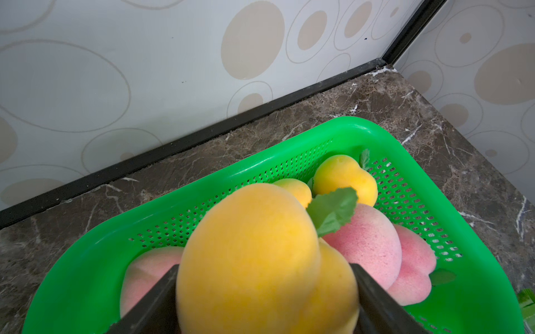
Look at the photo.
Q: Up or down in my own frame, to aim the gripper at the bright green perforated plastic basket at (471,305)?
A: Down
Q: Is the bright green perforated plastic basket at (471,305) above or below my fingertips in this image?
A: Below
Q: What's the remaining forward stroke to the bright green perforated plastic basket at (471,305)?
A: 5.0 cm
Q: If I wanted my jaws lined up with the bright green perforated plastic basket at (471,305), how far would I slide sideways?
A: Right: 21.4 cm
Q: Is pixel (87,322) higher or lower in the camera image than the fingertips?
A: Lower
